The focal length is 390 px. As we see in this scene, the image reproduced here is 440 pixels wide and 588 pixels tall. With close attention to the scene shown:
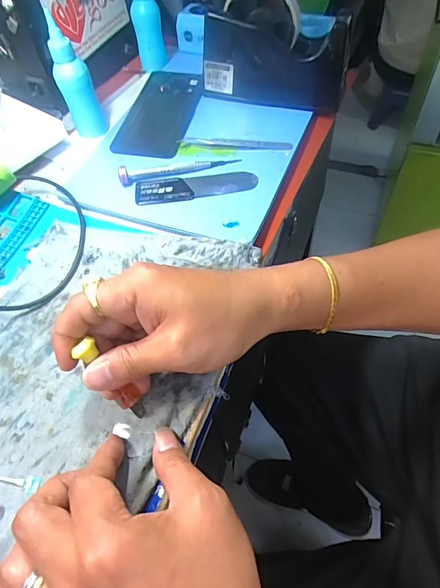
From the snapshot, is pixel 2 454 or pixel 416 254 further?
pixel 416 254

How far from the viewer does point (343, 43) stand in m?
0.397

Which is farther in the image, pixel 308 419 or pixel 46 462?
pixel 308 419

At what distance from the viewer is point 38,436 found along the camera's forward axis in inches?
10.45

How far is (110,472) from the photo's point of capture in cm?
22.5

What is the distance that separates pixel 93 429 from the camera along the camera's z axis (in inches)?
10.43

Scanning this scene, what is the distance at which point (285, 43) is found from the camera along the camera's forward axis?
15.98 inches

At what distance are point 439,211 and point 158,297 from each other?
110.6 cm

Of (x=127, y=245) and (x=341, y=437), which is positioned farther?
(x=341, y=437)

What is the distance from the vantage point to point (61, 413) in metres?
0.273

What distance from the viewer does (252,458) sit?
1.002 m

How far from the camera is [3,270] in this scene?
346mm

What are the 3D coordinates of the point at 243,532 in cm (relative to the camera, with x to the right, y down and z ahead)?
(1.2, 12.4, 20.5)

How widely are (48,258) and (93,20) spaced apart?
31.6 centimetres

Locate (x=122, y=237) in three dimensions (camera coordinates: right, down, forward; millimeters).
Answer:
(-88, -51, 355)

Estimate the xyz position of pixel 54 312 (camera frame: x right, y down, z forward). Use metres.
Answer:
(-0.135, 0.015, 0.320)

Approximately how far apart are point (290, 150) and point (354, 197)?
122.4 cm

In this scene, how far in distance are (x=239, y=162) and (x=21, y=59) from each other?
0.271 meters

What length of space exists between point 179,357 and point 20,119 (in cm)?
35.5

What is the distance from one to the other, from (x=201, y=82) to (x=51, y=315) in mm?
327

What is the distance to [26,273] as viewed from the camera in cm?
34.2

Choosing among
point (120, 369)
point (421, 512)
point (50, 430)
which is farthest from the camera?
point (421, 512)

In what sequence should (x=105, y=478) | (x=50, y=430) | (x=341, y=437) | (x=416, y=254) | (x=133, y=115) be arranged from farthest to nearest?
(x=341, y=437) → (x=133, y=115) → (x=416, y=254) → (x=50, y=430) → (x=105, y=478)
